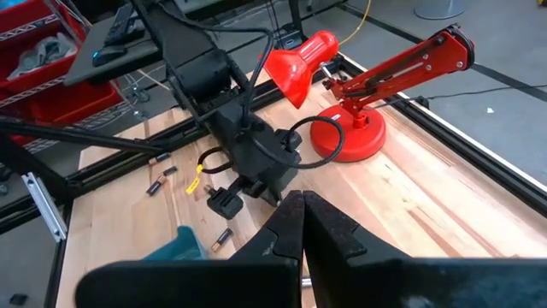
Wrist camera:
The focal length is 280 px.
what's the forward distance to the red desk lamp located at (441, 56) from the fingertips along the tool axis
239 mm

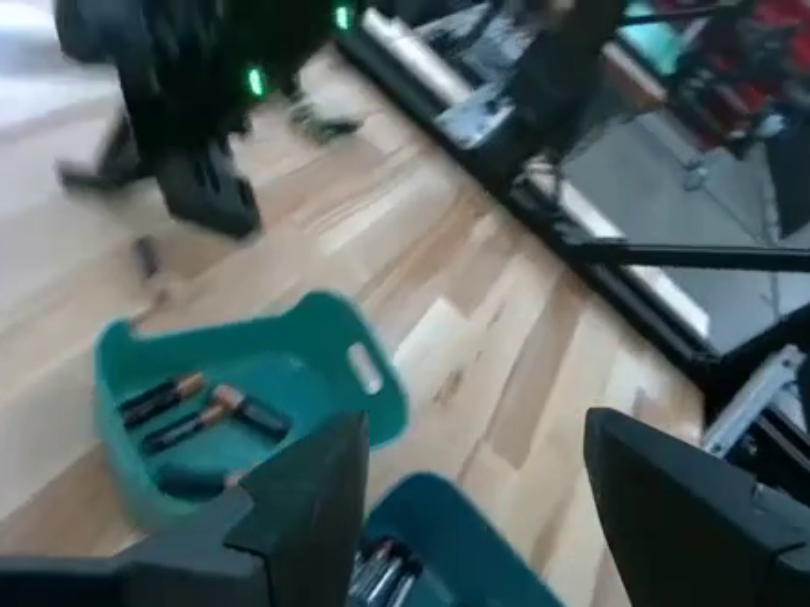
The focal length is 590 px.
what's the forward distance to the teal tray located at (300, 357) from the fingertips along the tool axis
256 mm

